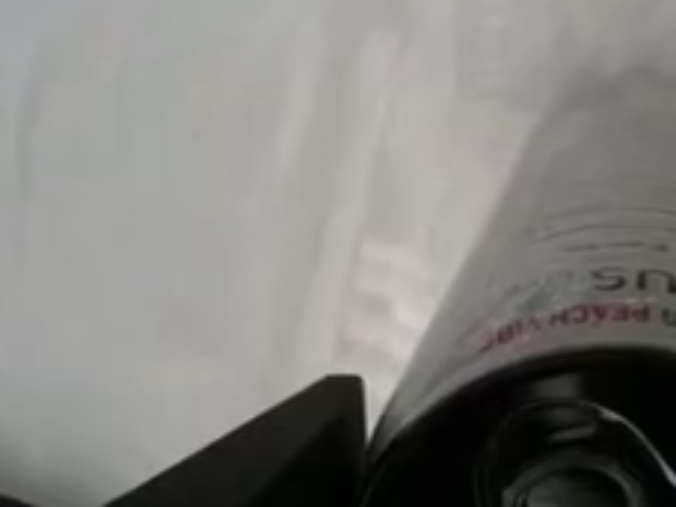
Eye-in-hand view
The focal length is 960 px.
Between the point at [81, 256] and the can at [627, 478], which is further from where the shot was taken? the point at [81, 256]
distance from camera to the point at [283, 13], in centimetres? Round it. approximately 24 centimetres
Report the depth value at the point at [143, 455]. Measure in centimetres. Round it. approximately 30 centimetres
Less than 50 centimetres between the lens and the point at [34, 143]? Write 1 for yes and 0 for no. 1
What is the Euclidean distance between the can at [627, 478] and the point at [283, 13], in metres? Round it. approximately 0.18 metres
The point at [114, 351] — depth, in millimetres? approximately 290 millimetres
